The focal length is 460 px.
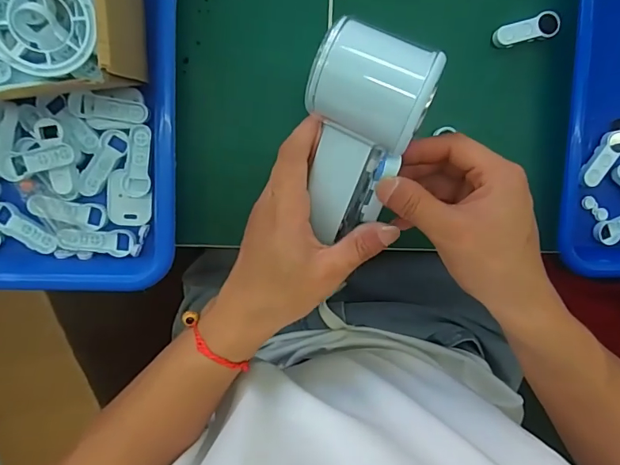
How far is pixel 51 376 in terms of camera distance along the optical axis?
65.6 centimetres

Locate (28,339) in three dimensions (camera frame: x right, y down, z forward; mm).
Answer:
(-363, 138, 649)

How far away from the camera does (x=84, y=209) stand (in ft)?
1.128

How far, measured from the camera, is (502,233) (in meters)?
0.236

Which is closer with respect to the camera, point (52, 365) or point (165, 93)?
point (165, 93)

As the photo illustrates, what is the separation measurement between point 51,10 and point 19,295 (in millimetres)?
482

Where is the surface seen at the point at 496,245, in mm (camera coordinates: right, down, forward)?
(102, 7, 238)

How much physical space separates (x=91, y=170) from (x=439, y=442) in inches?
11.37

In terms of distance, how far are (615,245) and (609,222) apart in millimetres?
20

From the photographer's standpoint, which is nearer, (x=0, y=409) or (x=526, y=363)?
(x=526, y=363)

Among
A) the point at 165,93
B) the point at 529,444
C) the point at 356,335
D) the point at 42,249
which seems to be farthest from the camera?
the point at 356,335

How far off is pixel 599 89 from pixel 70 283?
41.7 cm

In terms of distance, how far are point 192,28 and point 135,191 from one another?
12.3 cm

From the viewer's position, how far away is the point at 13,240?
0.346 metres

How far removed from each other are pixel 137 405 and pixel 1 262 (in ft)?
0.485

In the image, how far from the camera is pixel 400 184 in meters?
0.253

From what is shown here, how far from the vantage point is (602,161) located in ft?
1.081

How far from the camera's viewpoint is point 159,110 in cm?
31.5

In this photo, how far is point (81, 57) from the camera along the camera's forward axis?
0.268 meters

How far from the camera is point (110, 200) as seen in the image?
0.343m

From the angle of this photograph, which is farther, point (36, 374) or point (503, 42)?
point (36, 374)

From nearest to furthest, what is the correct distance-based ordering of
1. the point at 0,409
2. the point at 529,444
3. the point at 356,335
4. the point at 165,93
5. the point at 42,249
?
1. the point at 529,444
2. the point at 165,93
3. the point at 42,249
4. the point at 356,335
5. the point at 0,409

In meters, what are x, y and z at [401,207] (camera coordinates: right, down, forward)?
(0.053, -0.014, 0.257)
